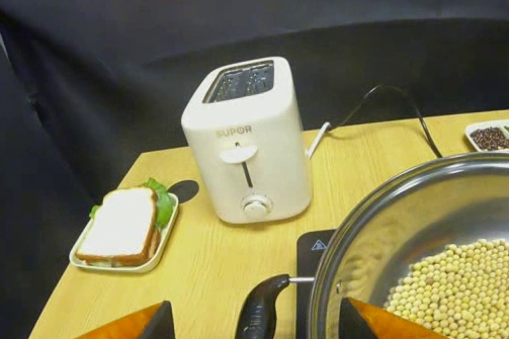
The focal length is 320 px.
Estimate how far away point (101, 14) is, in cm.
45.4
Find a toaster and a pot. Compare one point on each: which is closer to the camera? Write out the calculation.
Toaster: pixel (249, 141), depth ≈ 29.6 cm
Pot: pixel (487, 288), depth ≈ 18.1 cm
Depths: 18.1 < 29.6
Answer: pot
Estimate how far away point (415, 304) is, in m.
0.194
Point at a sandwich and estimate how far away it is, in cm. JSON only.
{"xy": [121, 227], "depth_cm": 33.8}
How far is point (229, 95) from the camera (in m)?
0.325
